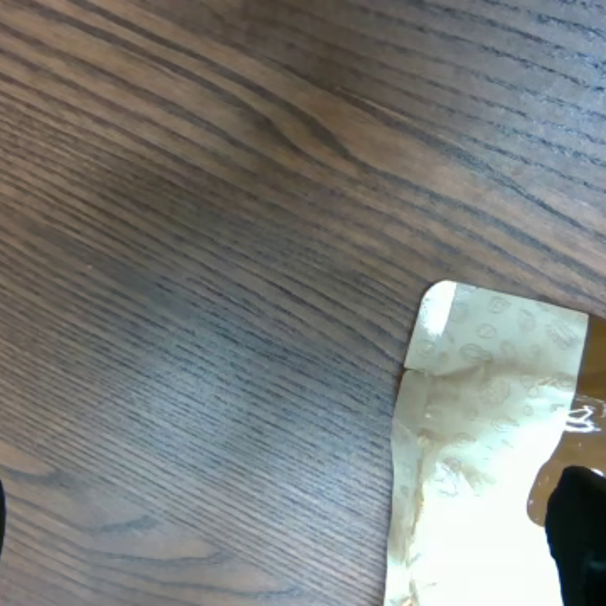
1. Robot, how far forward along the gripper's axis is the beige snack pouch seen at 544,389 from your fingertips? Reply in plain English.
About 6.1 cm along the axis.
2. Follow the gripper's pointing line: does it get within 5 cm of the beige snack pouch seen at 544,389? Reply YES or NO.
NO.
